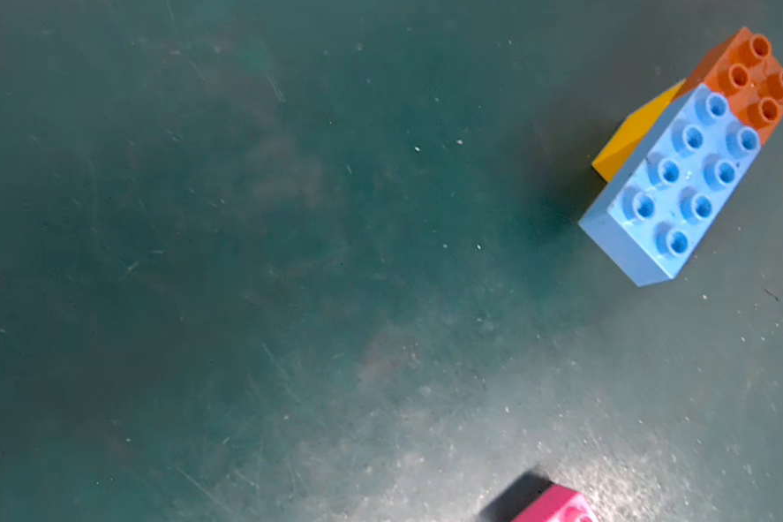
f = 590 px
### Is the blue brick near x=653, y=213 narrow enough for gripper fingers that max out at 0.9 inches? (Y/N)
N.

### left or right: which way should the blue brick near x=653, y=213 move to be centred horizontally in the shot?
Left.

